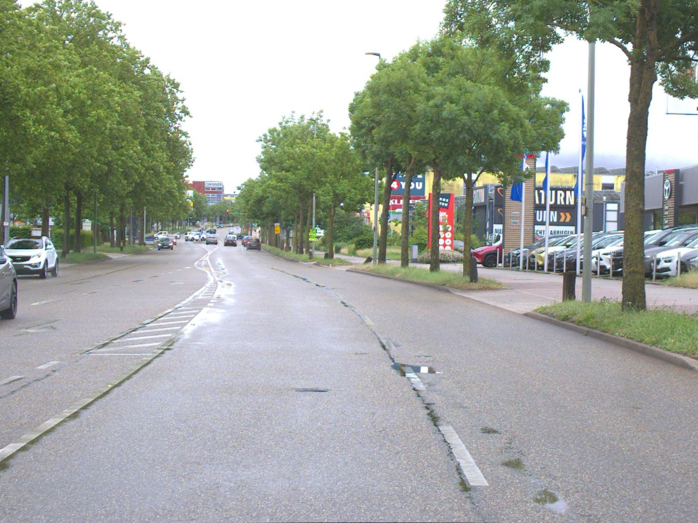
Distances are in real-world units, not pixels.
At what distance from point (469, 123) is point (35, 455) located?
31.1 m

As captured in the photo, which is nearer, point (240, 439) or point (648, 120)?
point (240, 439)

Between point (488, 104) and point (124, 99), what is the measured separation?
35045 millimetres

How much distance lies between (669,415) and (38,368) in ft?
26.8

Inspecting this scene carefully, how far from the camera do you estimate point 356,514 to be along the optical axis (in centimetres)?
871

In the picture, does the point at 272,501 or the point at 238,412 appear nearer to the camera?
the point at 272,501

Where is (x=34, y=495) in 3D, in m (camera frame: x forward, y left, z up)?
(9.41, 1.98, -1.46)

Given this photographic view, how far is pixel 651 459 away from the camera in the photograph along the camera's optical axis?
10.7m

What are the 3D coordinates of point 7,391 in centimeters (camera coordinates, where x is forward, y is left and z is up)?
(1567, 357, -135)

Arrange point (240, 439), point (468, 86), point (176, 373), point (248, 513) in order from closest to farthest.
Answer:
point (248, 513) → point (240, 439) → point (176, 373) → point (468, 86)

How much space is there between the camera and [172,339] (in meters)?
23.6

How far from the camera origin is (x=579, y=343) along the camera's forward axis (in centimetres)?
2274

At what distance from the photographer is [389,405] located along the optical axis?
14357 mm

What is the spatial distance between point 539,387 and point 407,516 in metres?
7.67

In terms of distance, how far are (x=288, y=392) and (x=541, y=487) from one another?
5.99 metres

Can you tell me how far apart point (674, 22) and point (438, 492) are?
732 inches

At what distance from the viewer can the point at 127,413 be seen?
1351 cm

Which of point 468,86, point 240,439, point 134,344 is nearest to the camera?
point 240,439

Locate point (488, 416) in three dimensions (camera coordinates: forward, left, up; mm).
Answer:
(13638, -1274, -1405)

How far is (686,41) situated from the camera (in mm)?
24927

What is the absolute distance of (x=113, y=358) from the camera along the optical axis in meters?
19.8

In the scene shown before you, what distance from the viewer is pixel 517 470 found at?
1009cm

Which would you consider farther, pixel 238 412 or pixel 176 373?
pixel 176 373
